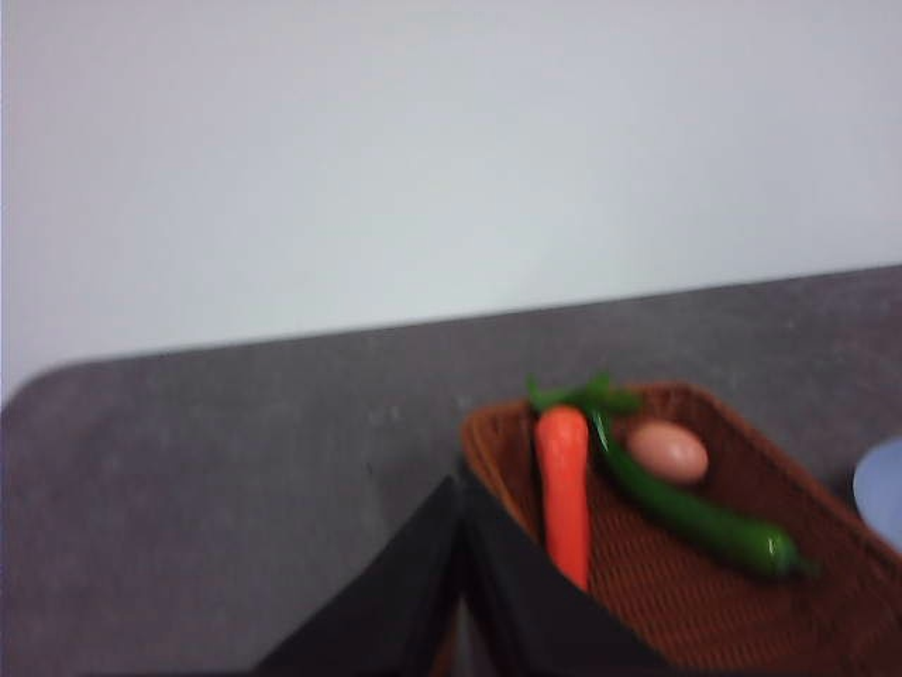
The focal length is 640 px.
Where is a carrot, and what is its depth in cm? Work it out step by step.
Location: (561, 430)
Edges: (542, 498), (585, 497)
Apparent size = √((585 − 542)² + (498 − 497)²) = 43 px
Real size ≈ 2.7 cm
Depth = focal length × real size / apparent size = 640 × 2.7 / 43 = 40.2 cm
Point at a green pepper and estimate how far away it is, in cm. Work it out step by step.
Location: (756, 546)
Edges: (599, 447), (790, 571)
Apparent size = √((790 − 599)² + (571 − 447)²) = 228 px
Real size ≈ 13.9 cm
Depth = focal length × real size / apparent size = 640 × 13.9 / 228 = 39.0 cm
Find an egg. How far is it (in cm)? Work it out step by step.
Location: (663, 447)
Edges: (656, 476), (680, 426)
Apparent size = √((680 − 656)² + (476 − 426)²) = 55 px
Real size ≈ 4.1 cm
Depth = focal length × real size / apparent size = 640 × 4.1 / 55 = 47.7 cm
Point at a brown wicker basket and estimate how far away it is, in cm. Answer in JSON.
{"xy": [706, 614], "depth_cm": 36.7}
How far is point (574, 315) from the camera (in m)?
0.785
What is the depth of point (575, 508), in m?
0.402
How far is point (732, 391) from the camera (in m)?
0.612
